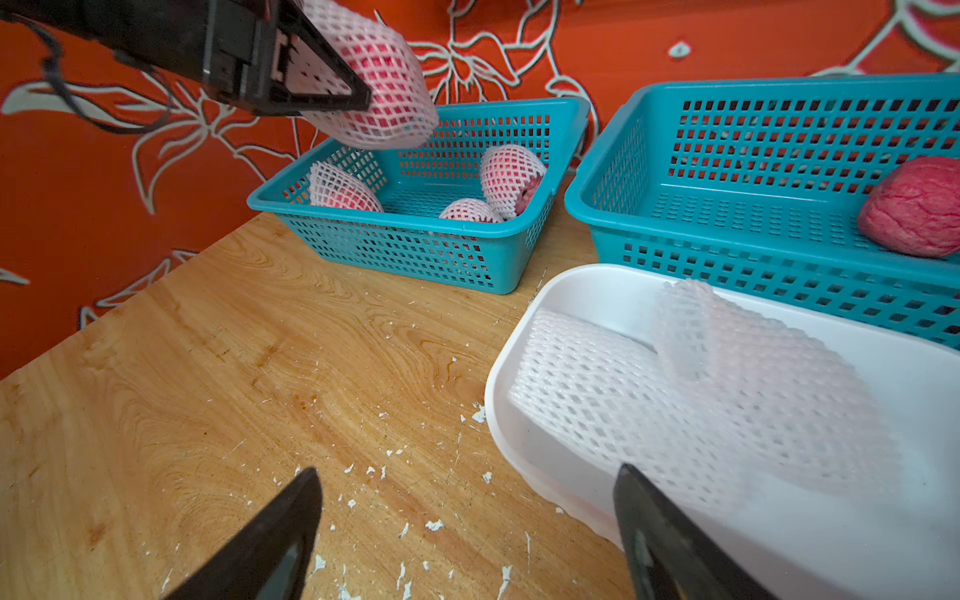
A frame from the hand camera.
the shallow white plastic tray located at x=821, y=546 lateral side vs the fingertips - Right.
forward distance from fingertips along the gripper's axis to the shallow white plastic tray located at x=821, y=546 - 1.7 in.
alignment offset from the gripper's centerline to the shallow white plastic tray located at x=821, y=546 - Right: 7.4 in, then down: 4.1 in.
